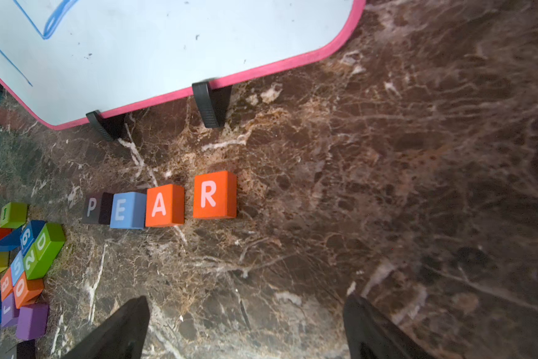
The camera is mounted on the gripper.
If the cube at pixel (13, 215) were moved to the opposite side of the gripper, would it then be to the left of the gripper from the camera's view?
no
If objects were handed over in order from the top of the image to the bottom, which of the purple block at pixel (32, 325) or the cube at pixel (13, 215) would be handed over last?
the purple block
